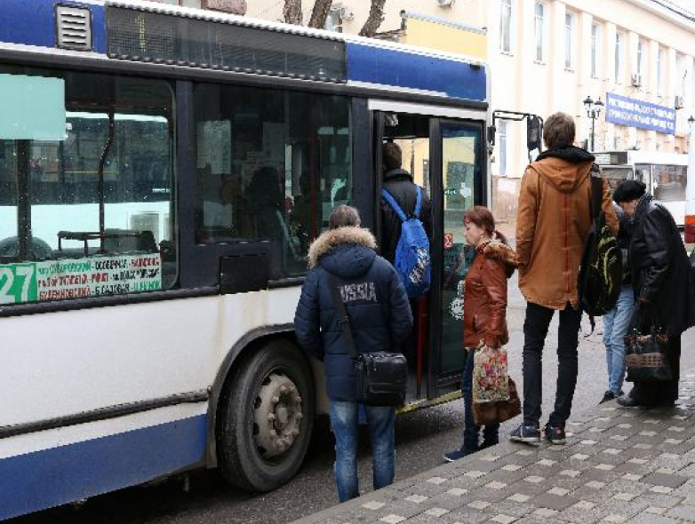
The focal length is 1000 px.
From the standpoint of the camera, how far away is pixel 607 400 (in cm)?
761

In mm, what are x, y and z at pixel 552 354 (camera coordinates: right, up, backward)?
(2258, -1024, -11011)

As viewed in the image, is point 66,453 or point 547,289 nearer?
point 66,453

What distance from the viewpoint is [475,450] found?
6323mm

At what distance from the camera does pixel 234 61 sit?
5.71m

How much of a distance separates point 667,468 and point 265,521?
2230 mm

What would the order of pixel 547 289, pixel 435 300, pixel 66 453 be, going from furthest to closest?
1. pixel 435 300
2. pixel 547 289
3. pixel 66 453

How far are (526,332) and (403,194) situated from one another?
1310mm

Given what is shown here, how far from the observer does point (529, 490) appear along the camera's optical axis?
5.14 meters

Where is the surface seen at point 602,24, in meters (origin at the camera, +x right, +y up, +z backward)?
(10.28, 9.60, -40.43)

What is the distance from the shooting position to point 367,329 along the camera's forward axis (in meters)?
4.94

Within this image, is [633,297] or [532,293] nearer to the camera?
[532,293]

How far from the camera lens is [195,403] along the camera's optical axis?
546 centimetres

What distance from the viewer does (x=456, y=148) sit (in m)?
7.52

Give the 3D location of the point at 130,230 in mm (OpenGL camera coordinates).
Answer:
(-1116, 162, -5156)

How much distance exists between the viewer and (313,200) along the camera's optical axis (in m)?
6.24

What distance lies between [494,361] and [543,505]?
125 centimetres

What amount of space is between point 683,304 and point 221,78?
3419 millimetres

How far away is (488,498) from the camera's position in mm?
5004

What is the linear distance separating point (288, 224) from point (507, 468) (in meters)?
1.92

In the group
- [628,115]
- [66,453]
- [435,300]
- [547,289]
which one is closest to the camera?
[66,453]

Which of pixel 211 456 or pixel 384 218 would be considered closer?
pixel 211 456

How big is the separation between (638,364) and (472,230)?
1.66 m
